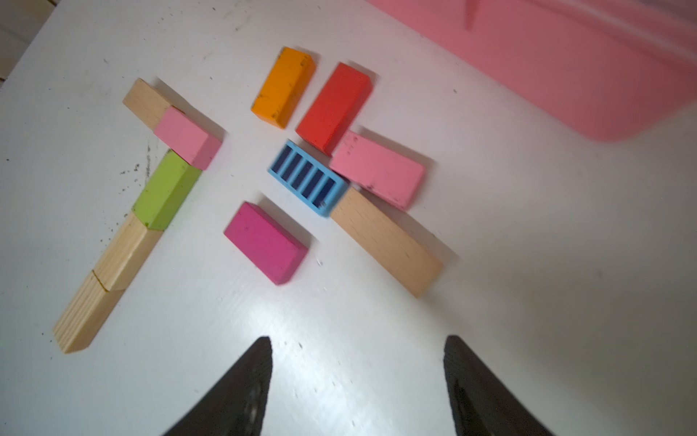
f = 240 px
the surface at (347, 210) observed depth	16.3 cm
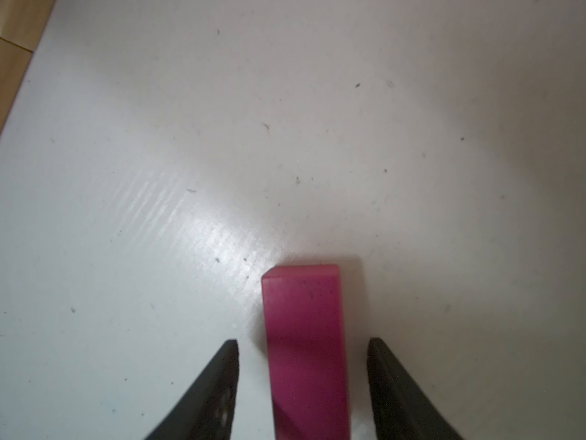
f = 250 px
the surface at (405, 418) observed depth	6.5 cm
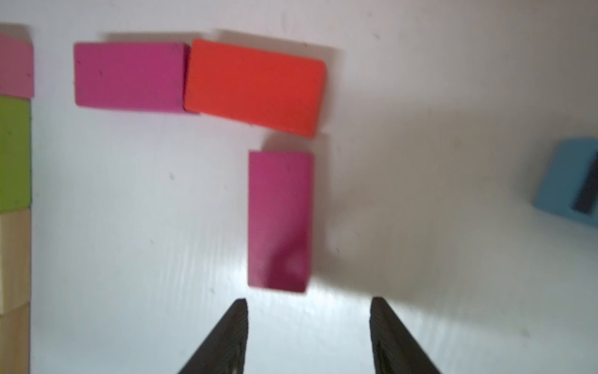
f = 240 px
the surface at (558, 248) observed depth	10.5 cm
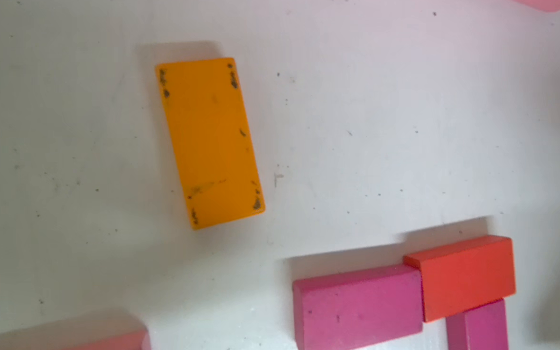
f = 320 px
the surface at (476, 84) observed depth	16.6 cm
